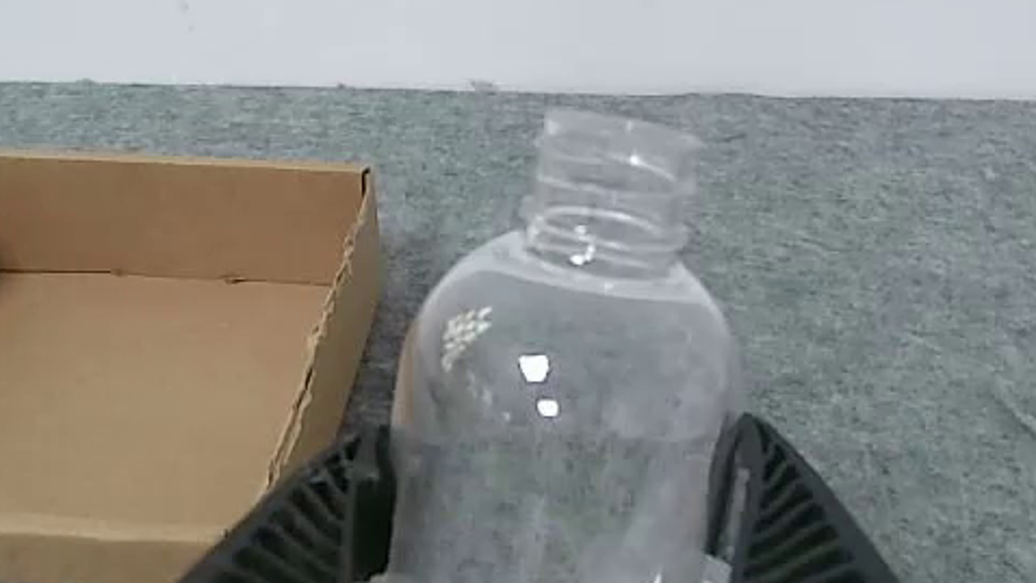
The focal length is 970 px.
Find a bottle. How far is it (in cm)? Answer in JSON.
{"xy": [564, 402], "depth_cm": 11.9}
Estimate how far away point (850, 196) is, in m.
0.432
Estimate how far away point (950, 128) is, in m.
0.480
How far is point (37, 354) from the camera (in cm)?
33.9
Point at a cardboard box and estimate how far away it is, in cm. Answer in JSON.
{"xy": [115, 343], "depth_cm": 34.4}
